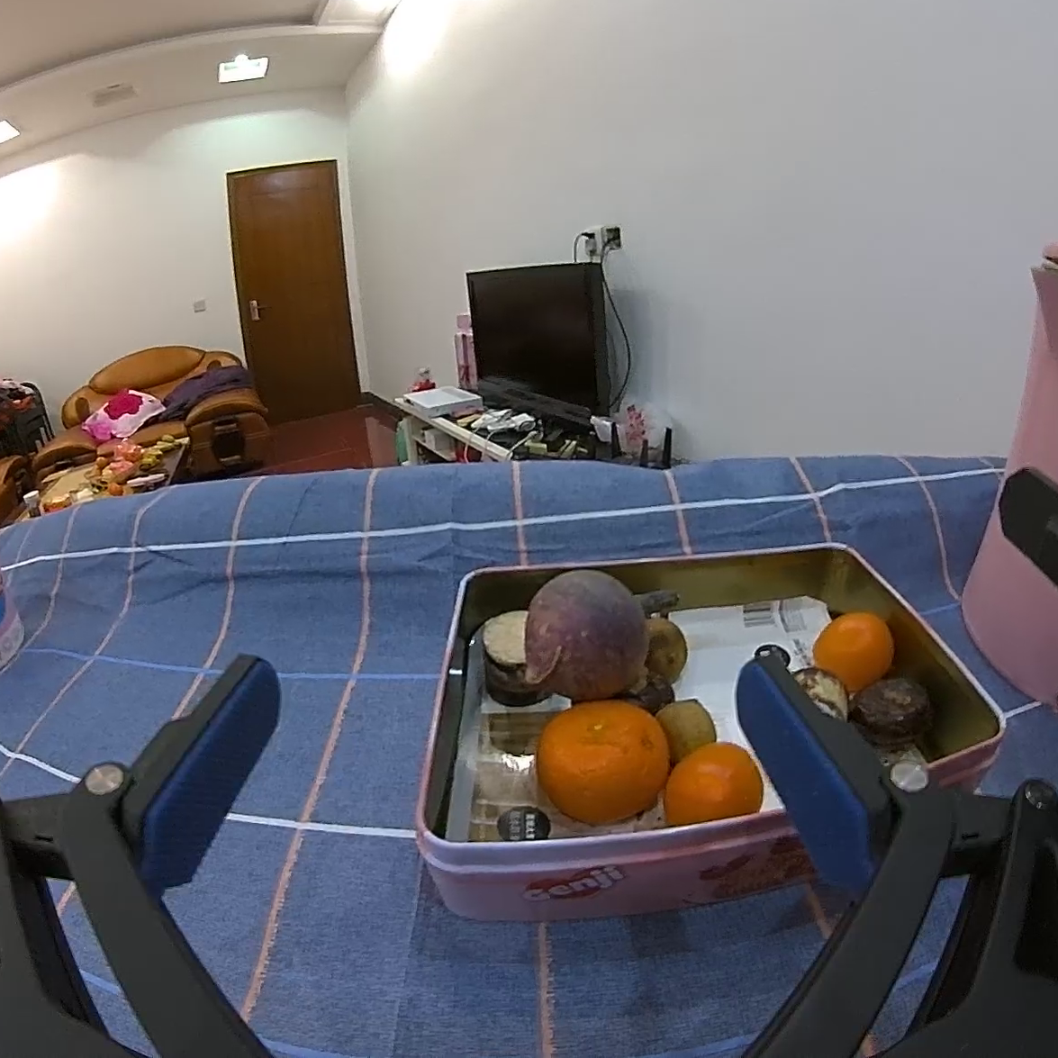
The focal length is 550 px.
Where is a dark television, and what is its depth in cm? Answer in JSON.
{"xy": [538, 320], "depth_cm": 169.1}
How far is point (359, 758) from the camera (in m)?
0.209
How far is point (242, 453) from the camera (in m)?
3.001
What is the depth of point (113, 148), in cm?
269.9
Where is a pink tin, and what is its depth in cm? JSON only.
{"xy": [664, 869], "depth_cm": 12.4}
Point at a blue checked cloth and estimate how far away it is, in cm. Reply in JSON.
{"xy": [313, 913], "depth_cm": 13.9}
